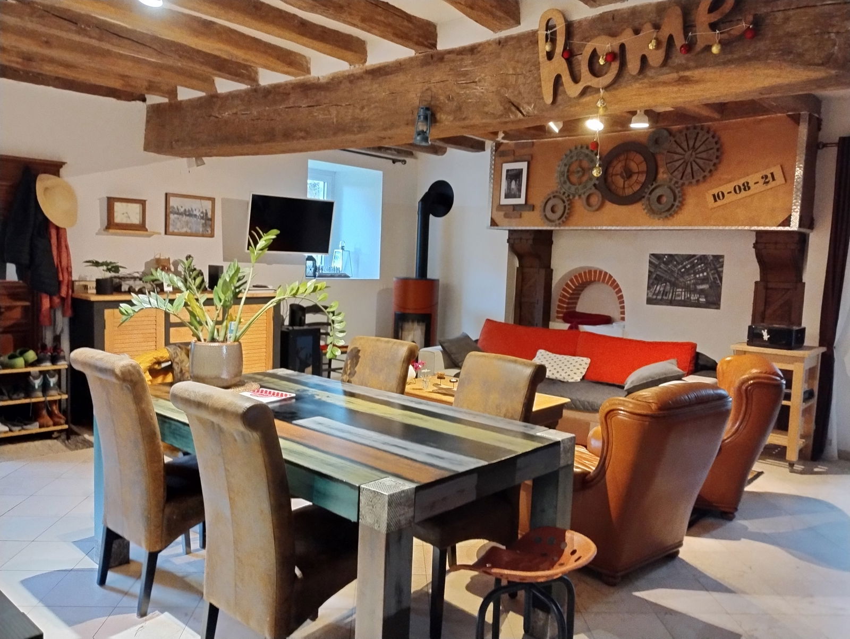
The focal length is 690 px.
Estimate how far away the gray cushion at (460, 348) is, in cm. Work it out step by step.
Edges: (445, 356), (476, 341)
True size ≈ 32.0 cm
Size in the image = √((476 − 445)² + (356 − 341)²) = 34 px
Distance from the camera = focal length × true size / size in the image = 690 × 32.0 / 34 = 649.4 cm
